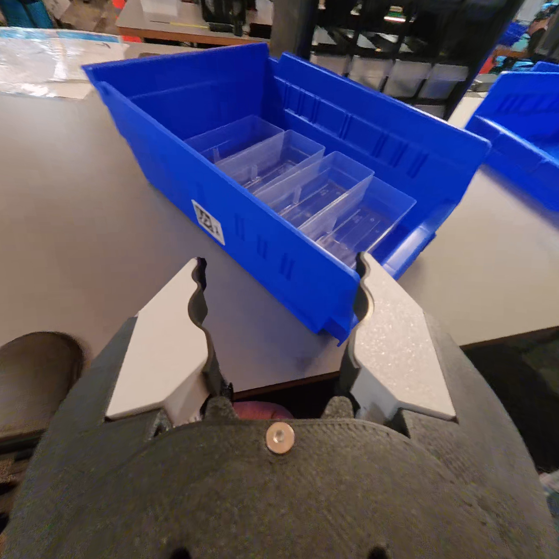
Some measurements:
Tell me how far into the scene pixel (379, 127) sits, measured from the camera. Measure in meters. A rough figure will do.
0.24 m.
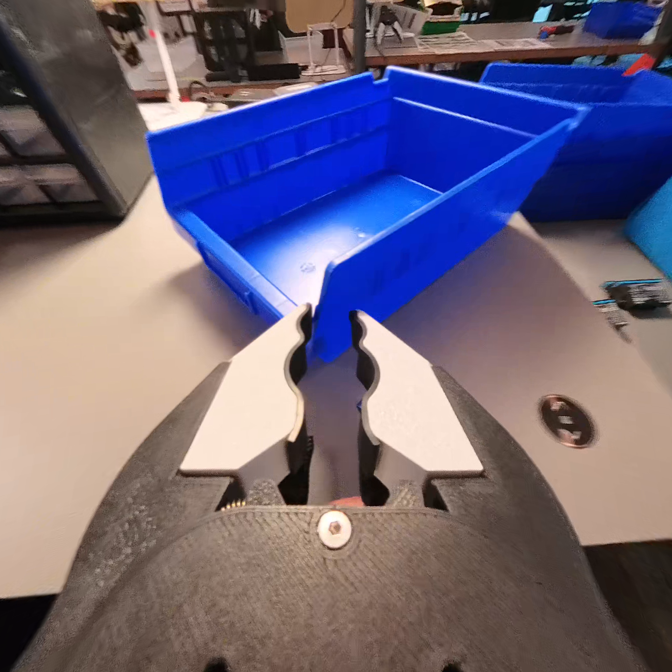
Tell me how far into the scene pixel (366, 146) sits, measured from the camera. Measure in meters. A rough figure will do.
0.34 m.
